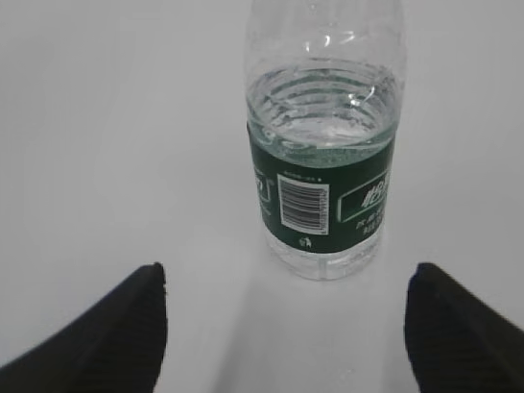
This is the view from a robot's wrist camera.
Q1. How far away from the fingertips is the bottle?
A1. 2.5 in.

